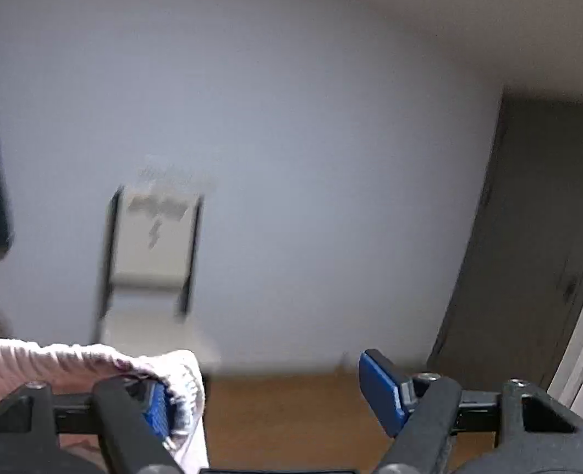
camera range to pixel (42, 73): 1.3 meters
real distance pixel (21, 17) to pixel (292, 19): 1.2 meters
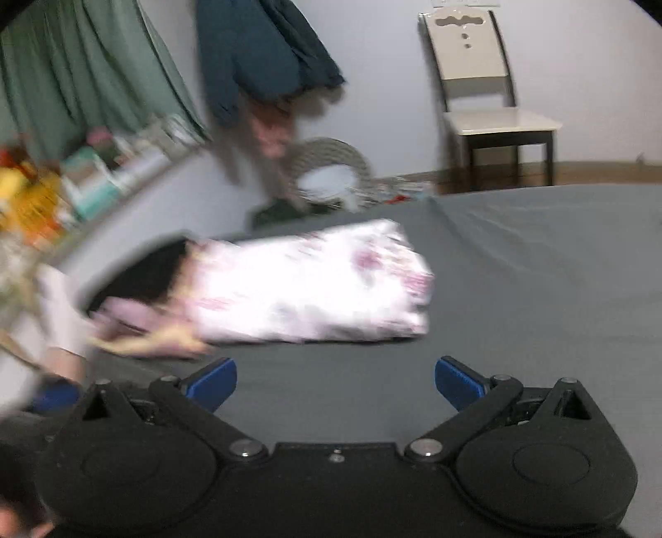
camera range to pixel (305, 25): 0.9 meters
real distance pixel (215, 208) to pixel (563, 359): 1.3 meters
